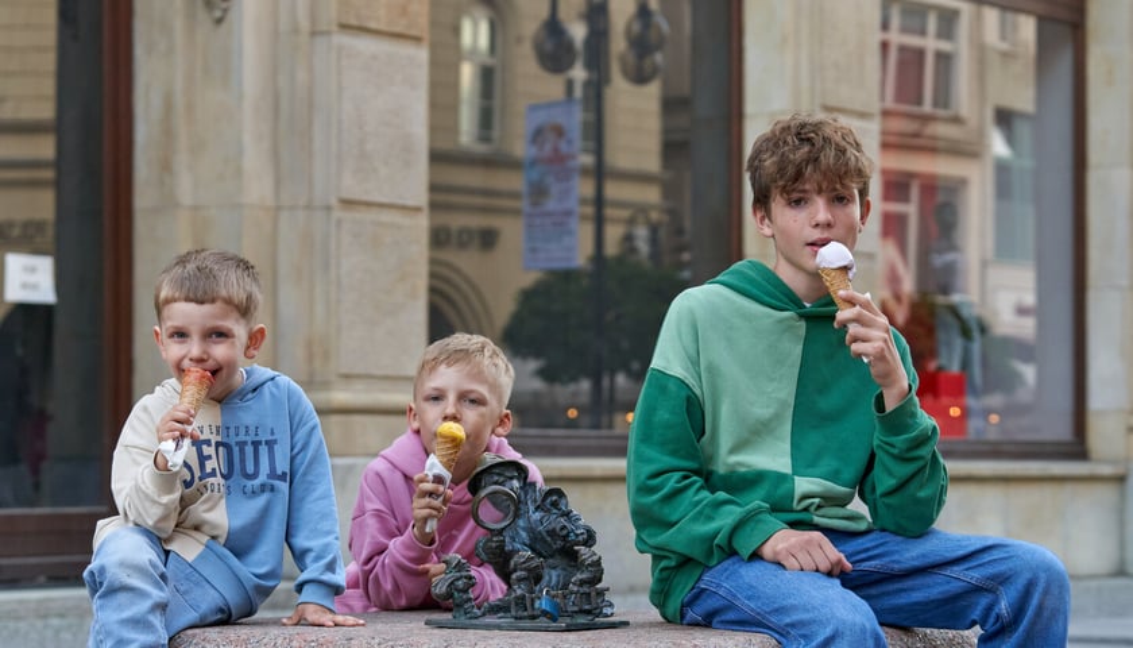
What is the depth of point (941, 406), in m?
11.945
